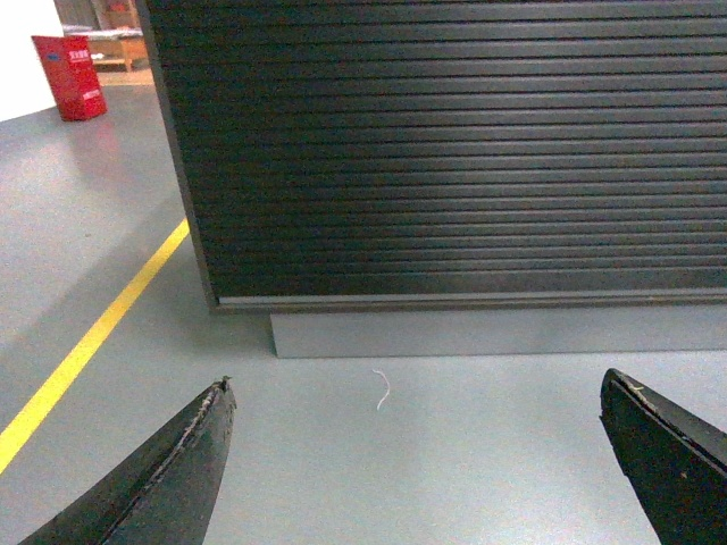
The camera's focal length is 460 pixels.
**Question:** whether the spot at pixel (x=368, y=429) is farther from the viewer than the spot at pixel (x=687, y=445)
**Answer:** yes

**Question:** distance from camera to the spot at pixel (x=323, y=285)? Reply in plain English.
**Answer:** Approximately 82.6 centimetres.

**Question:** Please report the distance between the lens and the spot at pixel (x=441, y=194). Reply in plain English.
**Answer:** The depth is 73.8 centimetres.

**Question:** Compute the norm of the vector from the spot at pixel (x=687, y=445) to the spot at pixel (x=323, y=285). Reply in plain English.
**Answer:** About 76.5 centimetres apart.

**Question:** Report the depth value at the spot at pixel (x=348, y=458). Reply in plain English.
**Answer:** Its depth is about 75.0 centimetres.

